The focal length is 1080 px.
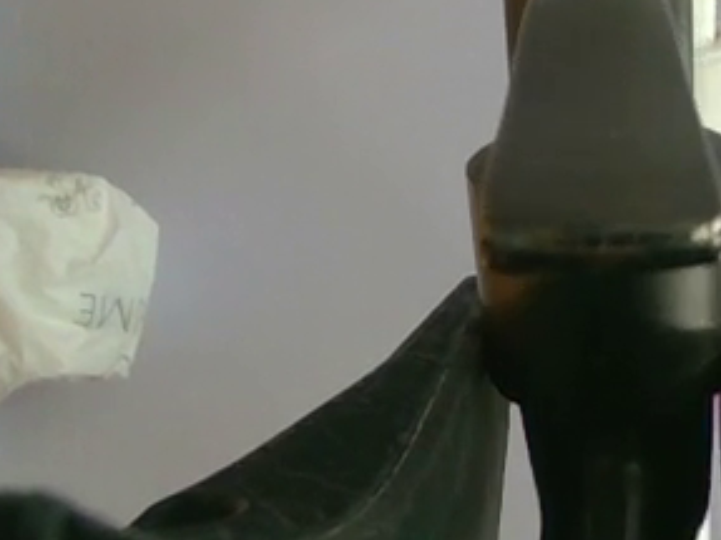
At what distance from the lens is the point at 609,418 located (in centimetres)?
11.5

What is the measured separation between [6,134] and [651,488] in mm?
631

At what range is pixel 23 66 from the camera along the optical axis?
68.6 centimetres

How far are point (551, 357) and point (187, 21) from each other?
585 millimetres

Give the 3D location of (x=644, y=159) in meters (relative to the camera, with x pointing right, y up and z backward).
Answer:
(0.030, 0.012, -0.112)

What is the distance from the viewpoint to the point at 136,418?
69.3 cm

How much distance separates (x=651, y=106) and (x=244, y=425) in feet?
1.91

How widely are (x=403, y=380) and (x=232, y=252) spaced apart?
0.57m

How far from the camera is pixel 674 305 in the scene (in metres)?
0.11

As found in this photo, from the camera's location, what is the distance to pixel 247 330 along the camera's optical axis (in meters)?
0.68

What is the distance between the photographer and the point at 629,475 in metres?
0.12

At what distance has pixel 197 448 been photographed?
68.7 centimetres

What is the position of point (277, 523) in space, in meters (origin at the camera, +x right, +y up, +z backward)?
(-0.005, -0.017, -0.076)

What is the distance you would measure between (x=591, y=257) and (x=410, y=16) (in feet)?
1.81

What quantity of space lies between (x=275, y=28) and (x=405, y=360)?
0.56 meters

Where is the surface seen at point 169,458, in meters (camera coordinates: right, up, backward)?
(-0.106, -0.109, -0.684)

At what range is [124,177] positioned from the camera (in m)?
0.68

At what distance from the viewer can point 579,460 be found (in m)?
0.12
